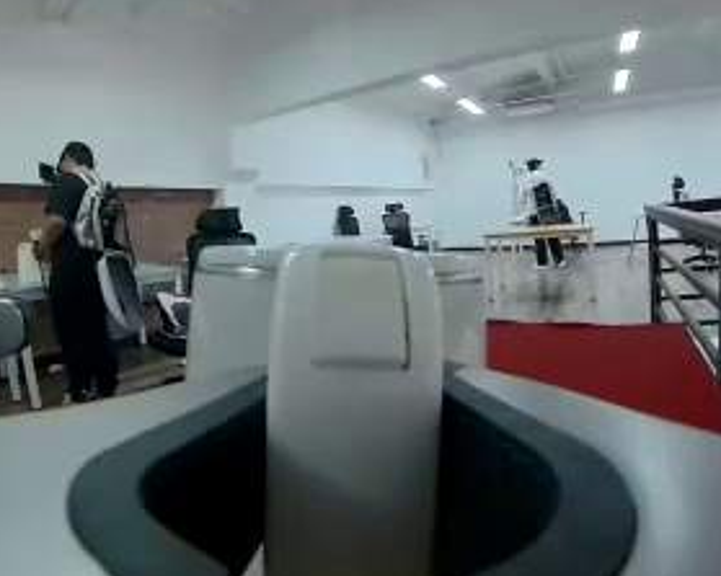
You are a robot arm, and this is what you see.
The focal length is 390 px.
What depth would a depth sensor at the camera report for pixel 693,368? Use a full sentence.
From the lens, pixel 693,368 is about 0.63 m away.
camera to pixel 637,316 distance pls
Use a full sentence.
Measured from the camera, pixel 637,316 is 2.83 m away.
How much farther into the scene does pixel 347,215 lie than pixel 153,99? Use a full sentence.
The difference in camera distance, pixel 347,215 minus pixel 153,99, is 2.44 m.
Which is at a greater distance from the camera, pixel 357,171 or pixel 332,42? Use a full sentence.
Of pixel 357,171 and pixel 332,42, the more remote from the camera is pixel 357,171.
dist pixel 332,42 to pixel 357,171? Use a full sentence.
The distance from pixel 332,42 to pixel 357,171 is 2.60 m.
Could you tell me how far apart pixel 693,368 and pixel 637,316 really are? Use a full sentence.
A string stretched from pixel 693,368 to pixel 637,316 would measure 2.72 m.
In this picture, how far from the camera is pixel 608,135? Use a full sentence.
The image puts pixel 608,135 at a depth of 4.82 m.
